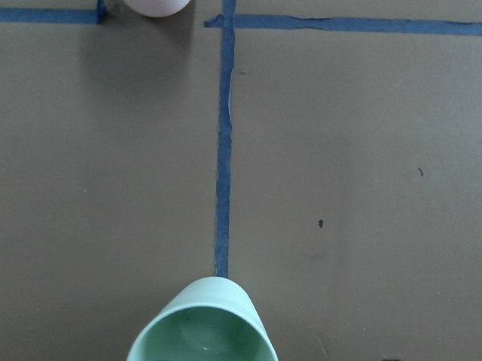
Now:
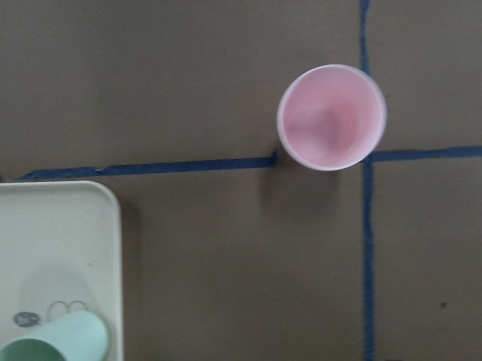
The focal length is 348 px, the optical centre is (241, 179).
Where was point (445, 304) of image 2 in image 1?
[323, 221]
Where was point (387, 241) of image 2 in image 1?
[250, 134]
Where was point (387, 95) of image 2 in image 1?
out of view
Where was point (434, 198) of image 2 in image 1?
[313, 80]
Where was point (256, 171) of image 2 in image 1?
[77, 28]
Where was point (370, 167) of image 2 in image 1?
[233, 33]
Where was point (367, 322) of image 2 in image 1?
[219, 242]
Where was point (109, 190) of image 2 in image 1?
out of view
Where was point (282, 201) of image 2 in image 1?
[111, 72]
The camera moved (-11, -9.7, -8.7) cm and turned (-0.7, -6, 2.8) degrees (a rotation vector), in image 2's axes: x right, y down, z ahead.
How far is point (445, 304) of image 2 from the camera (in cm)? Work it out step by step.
In image 1: (323, 221)
Lens distortion: small
With the camera's turn undone = (323, 221) rotated by (0.7, 6, -2.8) degrees = (364, 213)
Shift in y = 213 - 304 = -91 px
Pixels from centre = 213 - 179 = 34 px
Depth = (focal length · move down - pixels from centre · move ahead) / shift = (348 · (-9.7) - 34 · (-8.7)) / (-91) = (-3375.6 - (-295.8)) / (-91) = -3079.8 / (-91) = 33.8 cm
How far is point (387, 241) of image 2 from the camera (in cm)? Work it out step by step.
In image 1: (250, 134)
Lens distortion: small
With the camera's turn undone = (250, 134) rotated by (0.7, 6, -2.8) degrees = (284, 128)
Shift in y = 128 - 241 = -113 px
Pixels from centre = 128 - 179 = -51 px
Depth = (focal length · move down - pixels from centre · move ahead) / shift = (348 · (-9.7) - (-51) · (-8.7)) / (-113) = (-3375.6 - 443.7) / (-113) = -3819.3 / (-113) = 33.8 cm
